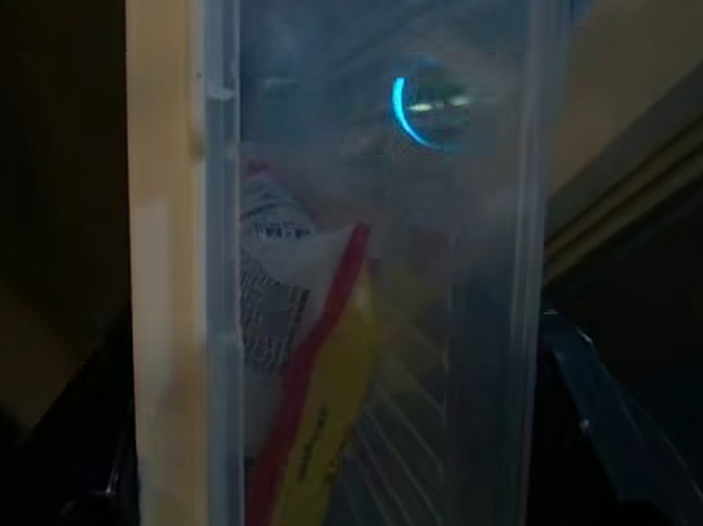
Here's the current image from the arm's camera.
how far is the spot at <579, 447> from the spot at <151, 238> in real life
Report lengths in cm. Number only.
4.9
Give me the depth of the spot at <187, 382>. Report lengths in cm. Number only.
6.5
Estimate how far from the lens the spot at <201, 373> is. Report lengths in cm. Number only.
6.5
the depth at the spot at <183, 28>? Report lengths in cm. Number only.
6.0
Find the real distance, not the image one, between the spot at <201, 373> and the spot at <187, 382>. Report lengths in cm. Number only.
0.2
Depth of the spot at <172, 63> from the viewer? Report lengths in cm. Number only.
6.1
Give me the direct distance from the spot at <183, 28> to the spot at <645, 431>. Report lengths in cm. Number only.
6.3
